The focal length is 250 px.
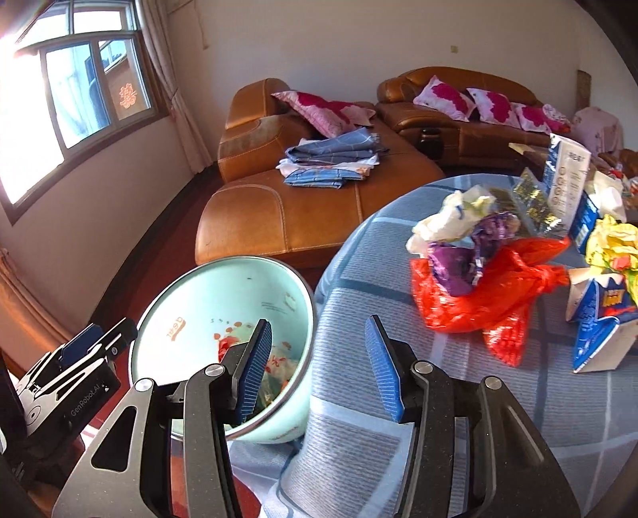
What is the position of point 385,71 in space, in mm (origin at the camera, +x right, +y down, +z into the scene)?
(702, -1903, 1855)

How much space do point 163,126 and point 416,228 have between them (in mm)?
2487

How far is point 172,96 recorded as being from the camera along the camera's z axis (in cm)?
168.8

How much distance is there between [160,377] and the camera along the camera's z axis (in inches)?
8.96

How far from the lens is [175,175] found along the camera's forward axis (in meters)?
1.99

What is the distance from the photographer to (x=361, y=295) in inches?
8.07

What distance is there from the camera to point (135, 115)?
139.4 cm

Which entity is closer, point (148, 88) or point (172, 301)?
point (172, 301)

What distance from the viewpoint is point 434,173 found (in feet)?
2.69

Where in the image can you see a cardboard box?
[566, 175]

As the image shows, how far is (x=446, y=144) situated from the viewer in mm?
1466

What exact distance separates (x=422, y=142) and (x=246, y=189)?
1287 mm

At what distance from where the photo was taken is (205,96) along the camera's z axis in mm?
1970

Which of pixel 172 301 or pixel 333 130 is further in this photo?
pixel 333 130

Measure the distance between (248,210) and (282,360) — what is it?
2.091ft

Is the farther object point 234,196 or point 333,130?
point 333,130

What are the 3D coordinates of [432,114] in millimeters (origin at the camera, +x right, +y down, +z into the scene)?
(839, -1060, 1405)

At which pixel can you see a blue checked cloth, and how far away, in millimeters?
[362, 265], 230 millimeters

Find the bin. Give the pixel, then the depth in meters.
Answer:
(223, 287), 0.321 meters

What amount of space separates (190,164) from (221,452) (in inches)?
107.64
